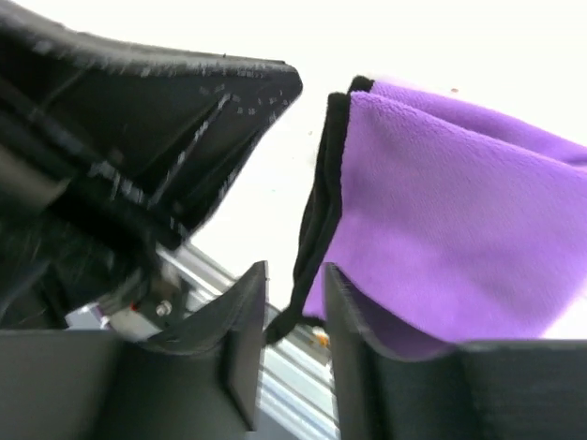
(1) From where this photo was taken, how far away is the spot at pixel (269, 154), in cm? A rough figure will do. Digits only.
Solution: 25
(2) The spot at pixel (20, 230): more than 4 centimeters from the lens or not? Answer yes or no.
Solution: yes
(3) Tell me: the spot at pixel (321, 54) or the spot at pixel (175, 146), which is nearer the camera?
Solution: spot at pixel (175, 146)
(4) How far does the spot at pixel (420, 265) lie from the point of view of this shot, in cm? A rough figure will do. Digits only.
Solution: 20
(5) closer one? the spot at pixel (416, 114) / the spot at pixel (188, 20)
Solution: spot at pixel (416, 114)
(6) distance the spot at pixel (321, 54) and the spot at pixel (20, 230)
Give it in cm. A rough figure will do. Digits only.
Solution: 18
